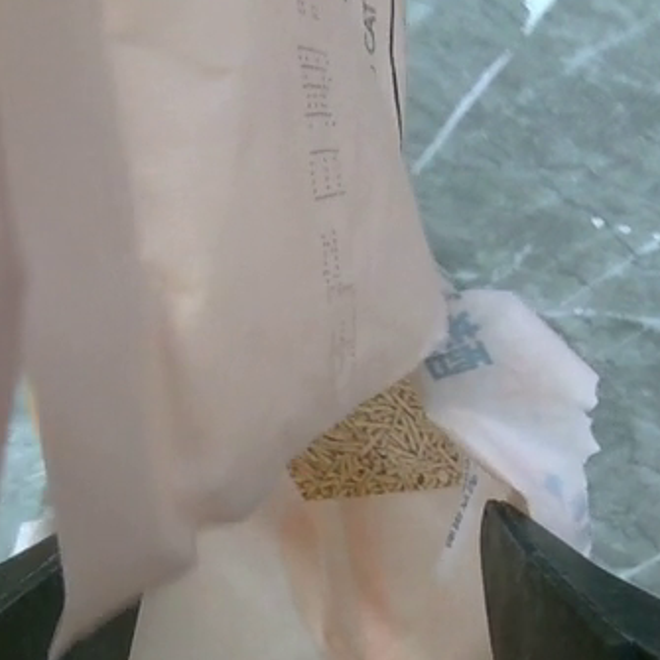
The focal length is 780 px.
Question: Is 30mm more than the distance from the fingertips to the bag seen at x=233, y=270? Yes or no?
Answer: no

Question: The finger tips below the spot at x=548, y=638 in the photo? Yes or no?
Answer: no

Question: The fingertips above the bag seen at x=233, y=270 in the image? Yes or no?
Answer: no

